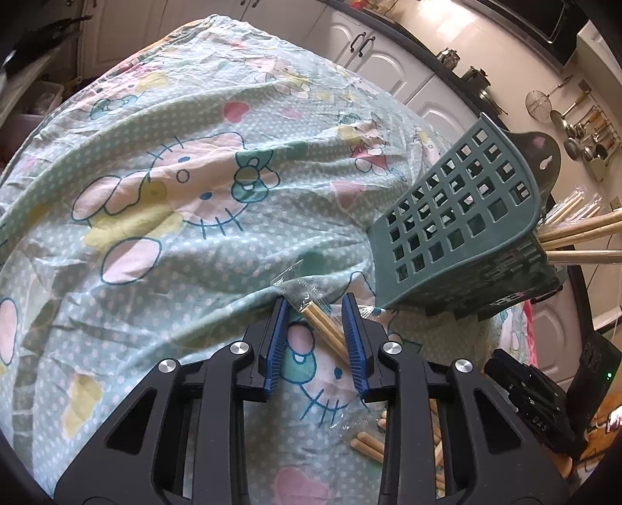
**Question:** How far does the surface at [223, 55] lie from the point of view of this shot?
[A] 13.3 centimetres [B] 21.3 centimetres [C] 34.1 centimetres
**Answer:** [B]

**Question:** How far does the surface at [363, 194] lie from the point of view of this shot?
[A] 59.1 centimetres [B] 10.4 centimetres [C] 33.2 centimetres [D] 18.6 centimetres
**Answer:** [D]

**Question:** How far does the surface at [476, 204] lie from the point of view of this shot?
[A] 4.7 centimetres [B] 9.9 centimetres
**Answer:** [B]

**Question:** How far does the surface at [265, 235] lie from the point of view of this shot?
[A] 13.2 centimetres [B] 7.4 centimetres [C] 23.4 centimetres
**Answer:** [A]

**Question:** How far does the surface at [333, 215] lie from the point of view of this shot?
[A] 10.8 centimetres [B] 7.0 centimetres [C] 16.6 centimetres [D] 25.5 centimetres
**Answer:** [C]

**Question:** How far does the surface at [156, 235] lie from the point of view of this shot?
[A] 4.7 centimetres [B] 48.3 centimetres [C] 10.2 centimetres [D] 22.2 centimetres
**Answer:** [C]

